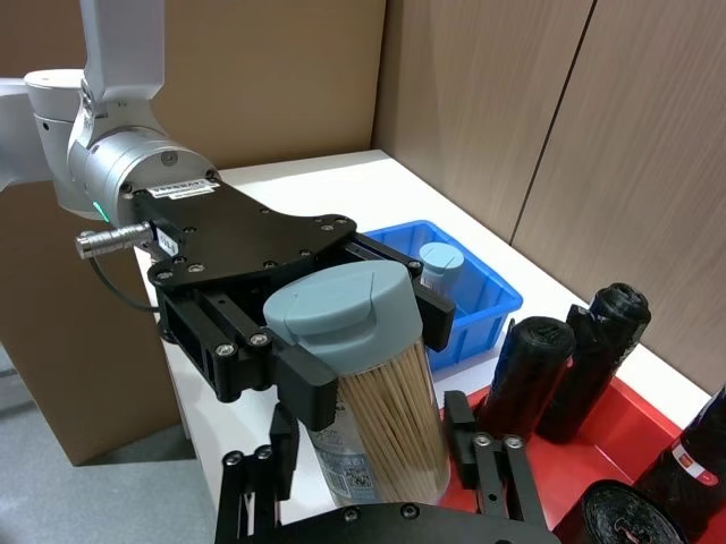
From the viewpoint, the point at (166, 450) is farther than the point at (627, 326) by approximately seventy centimetres.
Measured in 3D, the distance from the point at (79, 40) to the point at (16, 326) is forty-seven centimetres.
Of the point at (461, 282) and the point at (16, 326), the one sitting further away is the point at (16, 326).
